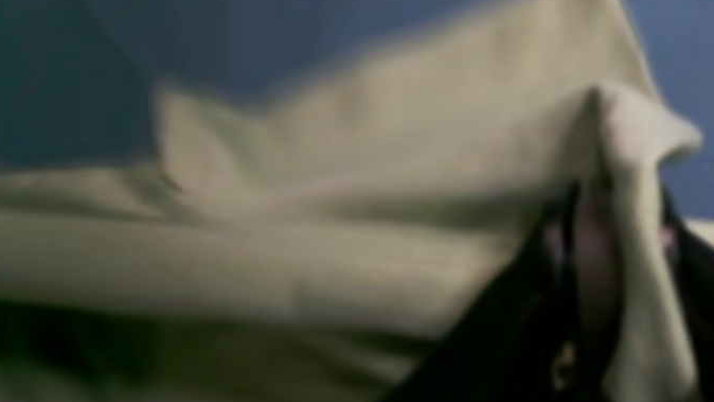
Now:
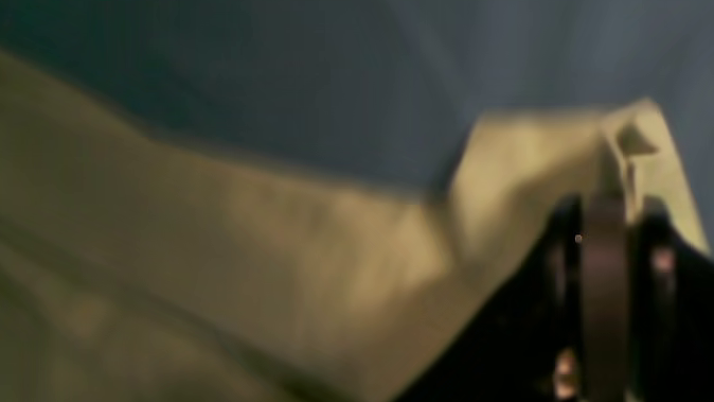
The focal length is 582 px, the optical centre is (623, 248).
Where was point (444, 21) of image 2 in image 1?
[211, 76]
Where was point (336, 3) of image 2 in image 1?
[107, 76]
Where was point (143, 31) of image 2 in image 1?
out of view
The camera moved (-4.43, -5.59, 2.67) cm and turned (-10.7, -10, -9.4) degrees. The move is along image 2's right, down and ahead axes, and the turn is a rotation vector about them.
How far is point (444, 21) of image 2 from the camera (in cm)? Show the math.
Match in image 1: (211, 76)
Lens distortion: small
Without the rotation = (211, 76) rotated by (10.7, 10, 9.4) degrees = (362, -84)
Shift in y = -84 - 21 = -105 px
Pixels from centre = -84 - 248 = -332 px
Depth = (focal length * move down - pixels from centre * move ahead) / shift = (582 * (-5.59) - (-332) * 2.67) / (-105) = (-3253.38 - (-886.44)) / (-105) = -2366.94 / (-105) = 22.5 cm
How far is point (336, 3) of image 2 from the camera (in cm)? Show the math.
Match in image 1: (107, 76)
Lens distortion: small
Without the rotation = (107, 76) rotated by (10.7, 10, 9.4) degrees = (272, -93)
Shift in y = -93 - 3 = -96 px
Pixels from centre = -93 - 248 = -341 px
Depth = (focal length * move down - pixels from centre * move ahead) / shift = (582 * (-5.59) - (-341) * 2.67) / (-96) = (-3253.38 - (-910.47)) / (-96) = -2342.91 / (-96) = 24.4 cm
